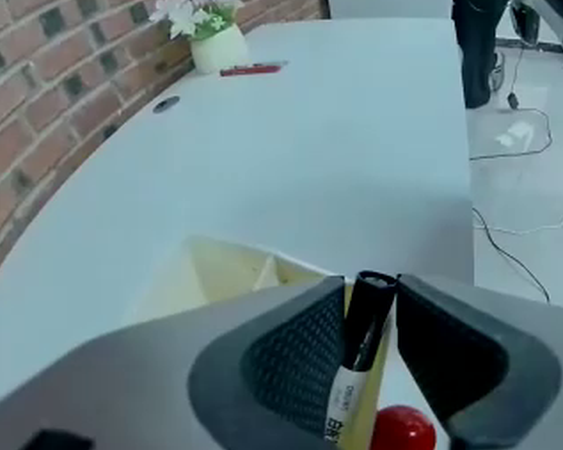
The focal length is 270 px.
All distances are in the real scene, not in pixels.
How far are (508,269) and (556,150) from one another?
0.796 metres

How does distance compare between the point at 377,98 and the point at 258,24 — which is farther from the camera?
the point at 258,24

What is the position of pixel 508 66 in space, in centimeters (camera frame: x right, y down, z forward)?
(170.7, -116.0, 129.7)

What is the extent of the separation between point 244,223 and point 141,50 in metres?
0.492

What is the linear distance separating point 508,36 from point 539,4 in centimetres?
268.5

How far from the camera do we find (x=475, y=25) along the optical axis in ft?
2.424

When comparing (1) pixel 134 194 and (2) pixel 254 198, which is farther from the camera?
(1) pixel 134 194

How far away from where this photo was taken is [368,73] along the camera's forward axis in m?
0.374

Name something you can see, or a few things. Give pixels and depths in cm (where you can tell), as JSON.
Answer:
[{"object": "holder", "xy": [229, 276]}, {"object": "black pen", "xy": [354, 376], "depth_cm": 12.0}]

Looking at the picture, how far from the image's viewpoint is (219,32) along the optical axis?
1.580ft

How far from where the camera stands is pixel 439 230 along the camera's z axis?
202 mm

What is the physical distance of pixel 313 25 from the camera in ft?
1.983

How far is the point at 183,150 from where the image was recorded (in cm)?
38.3

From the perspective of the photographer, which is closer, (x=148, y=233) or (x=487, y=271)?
(x=148, y=233)

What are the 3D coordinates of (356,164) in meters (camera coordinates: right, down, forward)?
(0.077, -0.062, 0.272)

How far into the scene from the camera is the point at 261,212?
0.276 metres

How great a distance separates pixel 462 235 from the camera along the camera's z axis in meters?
0.192

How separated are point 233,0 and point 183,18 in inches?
5.87
